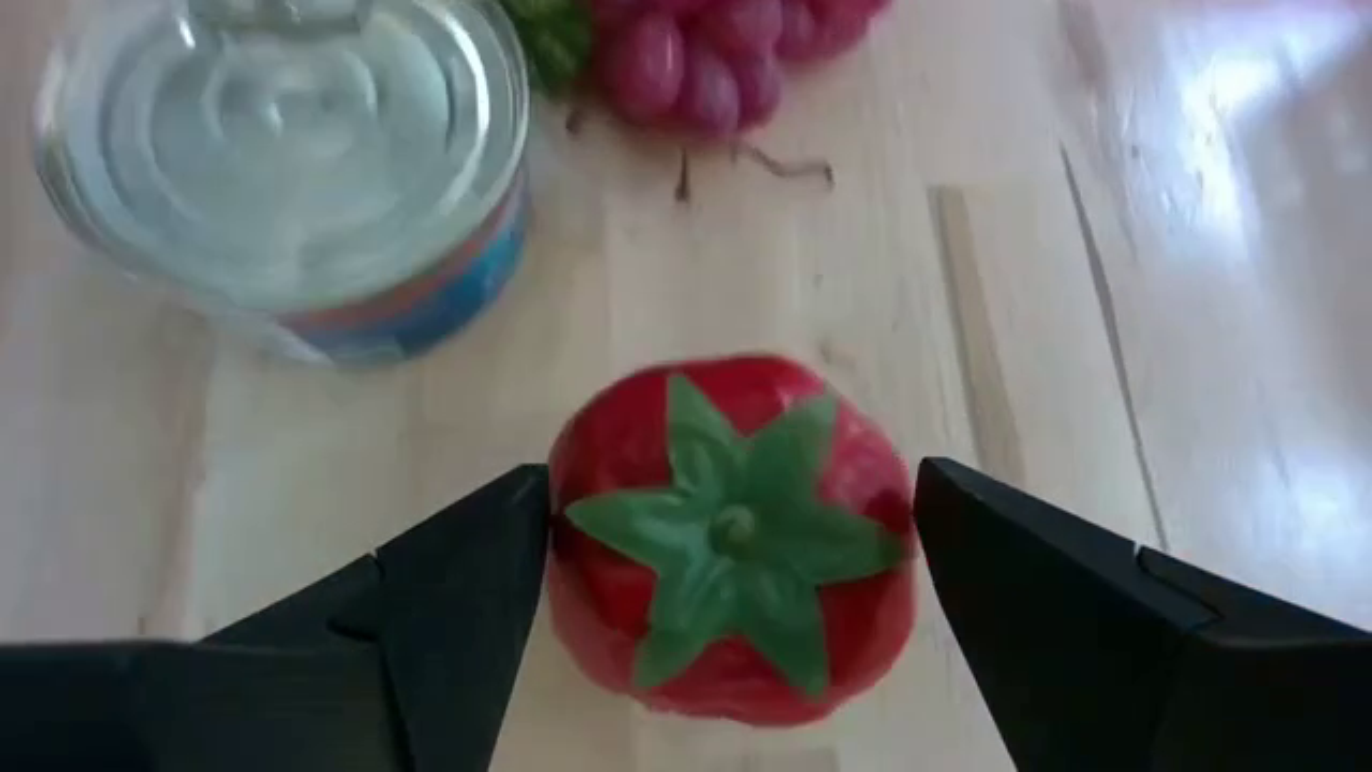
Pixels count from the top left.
Operator: Can I get the width of the red toy tomato (millimetres)?
Robot: 53
Operator: distance camera the red toy tomato
(in millimetres)
Robot: 99
